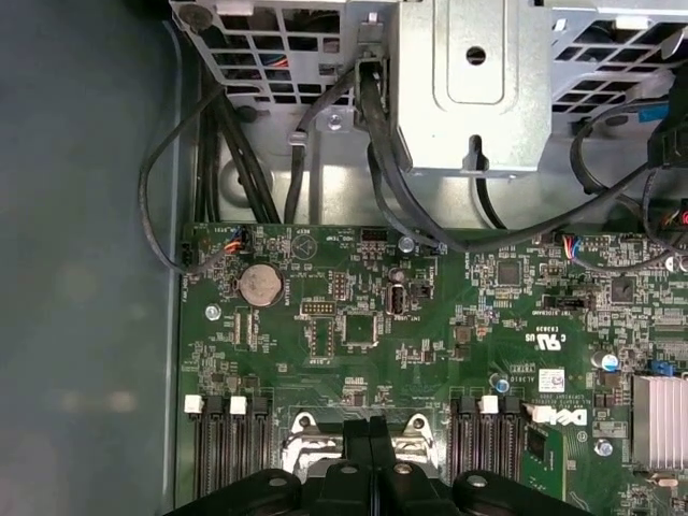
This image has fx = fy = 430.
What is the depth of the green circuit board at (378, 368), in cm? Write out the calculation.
Actual size ≈ 22.8 cm
Endpoints: (178, 363), (637, 375)
Apparent size = √((637 − 178)² + (375 − 363)²) = 459 px
Depth = focal length × actual size / apparent size = 430 × 22.8 / 459 = 21.4 cm
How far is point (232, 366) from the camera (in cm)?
20.9
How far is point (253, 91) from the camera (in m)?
0.205
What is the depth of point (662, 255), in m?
0.210
